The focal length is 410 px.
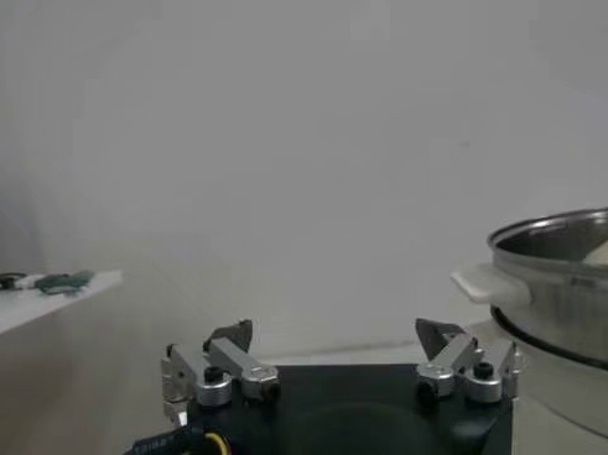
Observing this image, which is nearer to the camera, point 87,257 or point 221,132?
point 221,132

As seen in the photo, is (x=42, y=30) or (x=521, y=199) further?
(x=42, y=30)

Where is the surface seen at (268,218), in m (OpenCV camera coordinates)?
(-0.061, -0.016, 0.705)

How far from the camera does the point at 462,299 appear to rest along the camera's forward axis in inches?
26.98

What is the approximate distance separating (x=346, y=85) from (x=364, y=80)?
30 millimetres

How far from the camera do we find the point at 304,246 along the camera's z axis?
705mm

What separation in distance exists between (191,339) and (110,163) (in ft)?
1.145

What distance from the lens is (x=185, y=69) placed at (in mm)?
683

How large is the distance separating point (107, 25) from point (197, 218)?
35.6 cm

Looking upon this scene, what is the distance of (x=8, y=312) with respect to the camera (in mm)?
479

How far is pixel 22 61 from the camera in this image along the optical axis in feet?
2.372

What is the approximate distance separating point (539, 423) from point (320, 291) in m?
0.423

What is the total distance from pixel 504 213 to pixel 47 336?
874 mm

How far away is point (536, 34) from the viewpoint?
604 mm

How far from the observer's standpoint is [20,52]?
0.721 meters

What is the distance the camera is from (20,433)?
0.839m

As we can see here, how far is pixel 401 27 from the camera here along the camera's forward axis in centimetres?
62.8

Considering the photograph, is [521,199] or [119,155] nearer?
[521,199]

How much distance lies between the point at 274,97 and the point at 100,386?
0.645m

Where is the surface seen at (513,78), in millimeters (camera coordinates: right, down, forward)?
(324, -230, 618)

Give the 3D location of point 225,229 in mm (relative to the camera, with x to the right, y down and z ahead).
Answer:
(-136, 3, 718)
